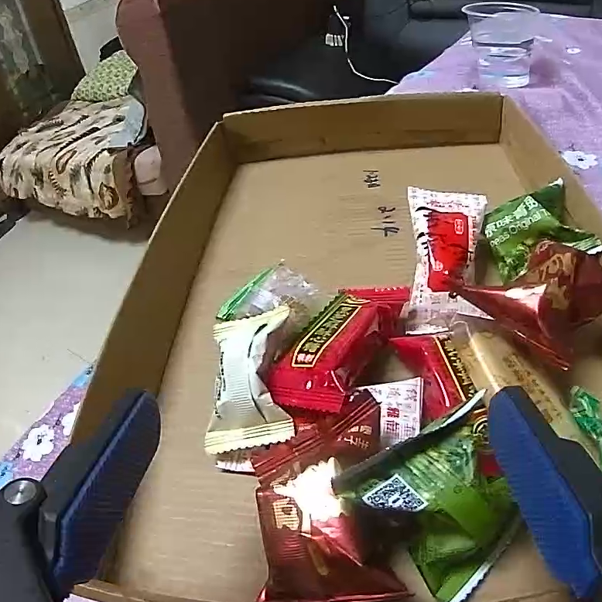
Prompt: In standard image pixel coordinates, would the check x(the plastic cup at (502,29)) < x(the red foil snack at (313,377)) pass?
Response: no

Prompt: Looking through the camera, which side of the plastic cup does the red foil snack not sit on, left or right?
Response: right

Prompt: Suppose the plastic cup and the red foil snack traded spots. Would the plastic cup then be nearer the camera than the red foil snack?
Response: yes

Prompt: In a re-render with exponential distance fog, which would show weaker contrast, the plastic cup or the red foil snack?
Response: the plastic cup

